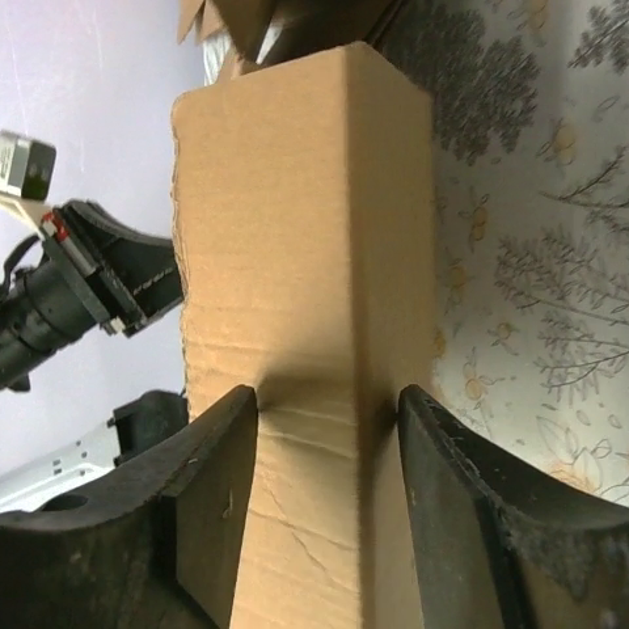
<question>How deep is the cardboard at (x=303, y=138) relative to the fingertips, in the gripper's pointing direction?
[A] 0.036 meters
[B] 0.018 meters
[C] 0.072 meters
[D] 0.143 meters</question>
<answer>A</answer>
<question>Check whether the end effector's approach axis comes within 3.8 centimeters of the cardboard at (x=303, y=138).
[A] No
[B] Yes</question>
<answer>A</answer>
